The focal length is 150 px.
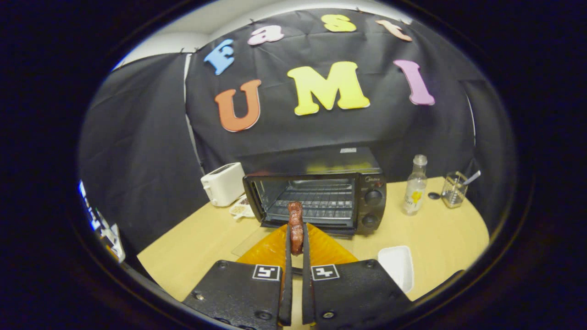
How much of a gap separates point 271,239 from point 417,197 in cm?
41.0

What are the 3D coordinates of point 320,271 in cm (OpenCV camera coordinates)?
(1.4, 6.4, 6.1)

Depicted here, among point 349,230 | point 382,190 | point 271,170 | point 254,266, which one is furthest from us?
point 271,170

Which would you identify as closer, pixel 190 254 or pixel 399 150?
pixel 190 254

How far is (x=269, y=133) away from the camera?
73.7 centimetres

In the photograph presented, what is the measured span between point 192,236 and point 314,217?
0.471m

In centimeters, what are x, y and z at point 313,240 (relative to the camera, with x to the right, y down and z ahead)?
(1.6, 6.7, 10.7)

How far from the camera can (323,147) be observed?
689mm

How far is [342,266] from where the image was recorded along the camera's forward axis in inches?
2.46

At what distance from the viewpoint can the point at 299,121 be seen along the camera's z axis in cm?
68.3

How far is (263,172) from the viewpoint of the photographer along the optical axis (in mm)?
406

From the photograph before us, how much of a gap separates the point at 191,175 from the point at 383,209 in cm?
105.5

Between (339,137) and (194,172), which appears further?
(194,172)

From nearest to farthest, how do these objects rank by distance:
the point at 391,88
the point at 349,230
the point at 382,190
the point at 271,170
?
the point at 382,190, the point at 349,230, the point at 271,170, the point at 391,88

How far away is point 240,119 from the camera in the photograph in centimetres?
74.5

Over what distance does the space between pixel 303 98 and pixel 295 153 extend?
316 millimetres

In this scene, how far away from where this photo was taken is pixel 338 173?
296 millimetres

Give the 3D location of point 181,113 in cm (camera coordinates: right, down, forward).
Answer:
(-78.1, -42.7, 73.5)

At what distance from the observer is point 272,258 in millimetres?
81

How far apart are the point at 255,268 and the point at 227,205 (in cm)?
63.1

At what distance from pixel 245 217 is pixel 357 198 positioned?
1.379ft

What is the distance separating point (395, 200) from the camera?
433mm
